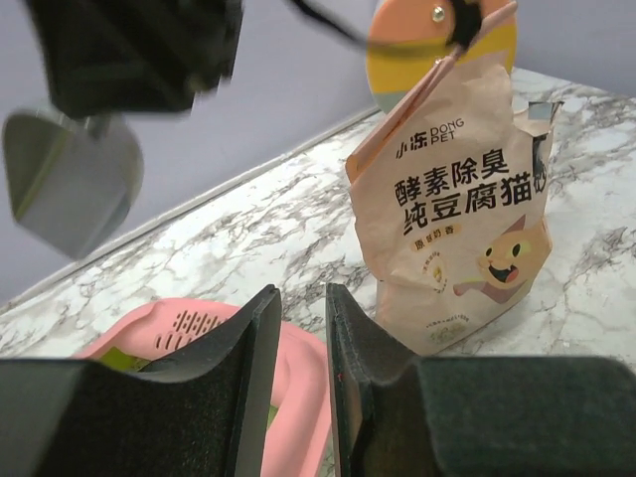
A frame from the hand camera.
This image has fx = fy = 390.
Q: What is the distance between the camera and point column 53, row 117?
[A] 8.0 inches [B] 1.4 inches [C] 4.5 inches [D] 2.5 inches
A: A
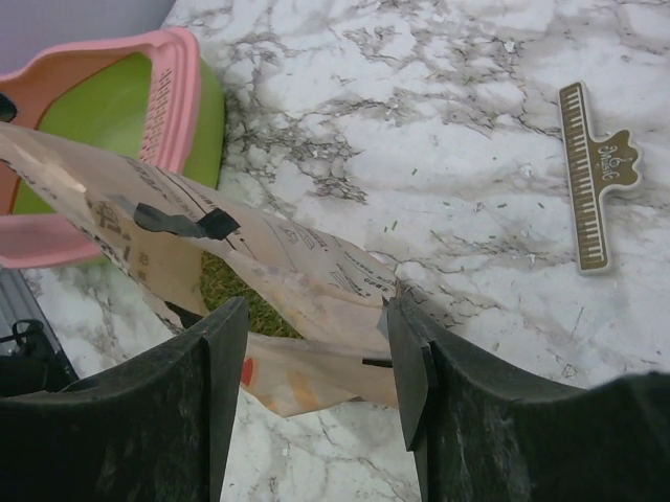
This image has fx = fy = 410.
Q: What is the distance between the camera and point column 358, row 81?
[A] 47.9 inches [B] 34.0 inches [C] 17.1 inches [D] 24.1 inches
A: C
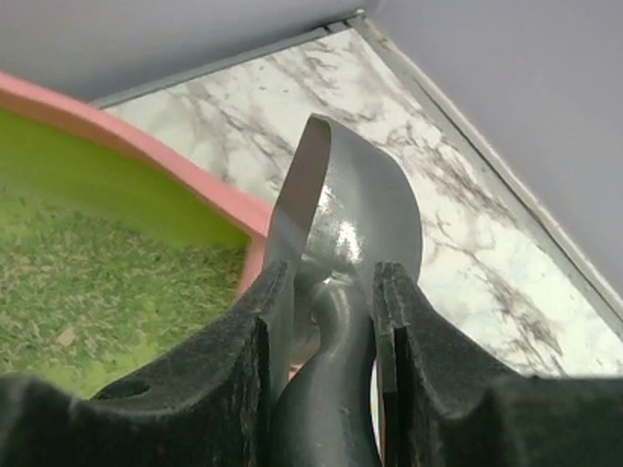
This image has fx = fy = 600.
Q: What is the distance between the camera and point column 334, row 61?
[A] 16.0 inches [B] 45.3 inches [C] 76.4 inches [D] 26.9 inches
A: D
